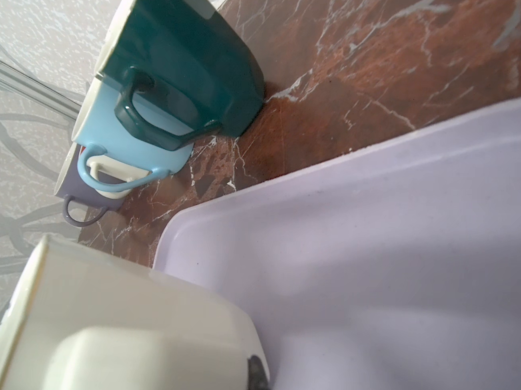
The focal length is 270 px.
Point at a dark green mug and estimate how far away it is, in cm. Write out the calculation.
Position in the image: (176, 56)
Opposite edges: (116, 115), (225, 21)
Apparent span = √((225 − 116)² + (115 − 21)²) = 144 px
Physical span ≈ 9.4 cm
Distance = focal length × physical span ÷ apparent span = 270 × 9.4 ÷ 144 = 17.6 cm
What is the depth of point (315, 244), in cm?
14.4
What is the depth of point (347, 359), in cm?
11.5
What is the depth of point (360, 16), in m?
0.173
